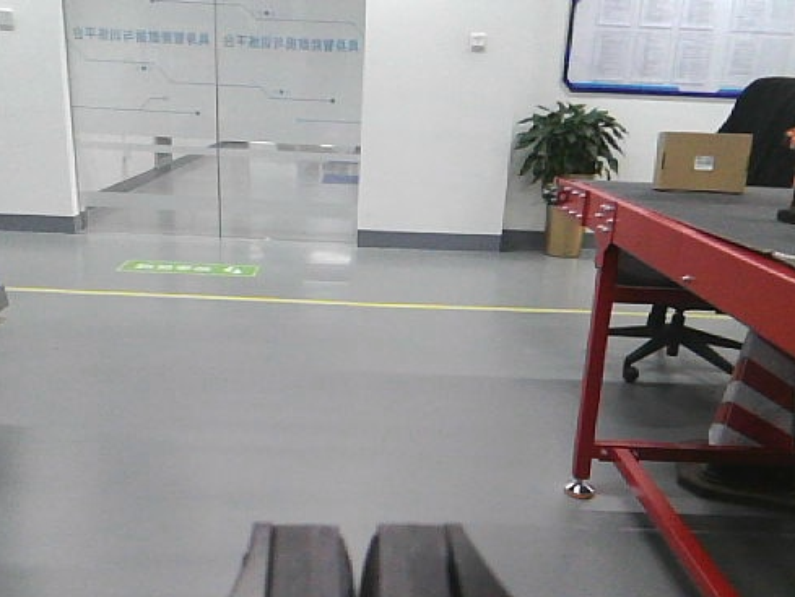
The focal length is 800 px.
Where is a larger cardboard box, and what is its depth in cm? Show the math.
Location: (695, 161)
Edge pixels: (656, 159), (747, 163)
Span in the image = √((747 - 656)² + (163 - 159)²) = 91 px
Physical span ≈ 24.1 cm
Distance from the camera = focal length × physical span / span in the image = 800 × 24.1 / 91 = 211.9 cm
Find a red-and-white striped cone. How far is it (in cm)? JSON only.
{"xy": [756, 415], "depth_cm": 208.9}
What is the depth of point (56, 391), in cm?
267.3
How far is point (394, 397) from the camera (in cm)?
273.0
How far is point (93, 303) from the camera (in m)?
3.716
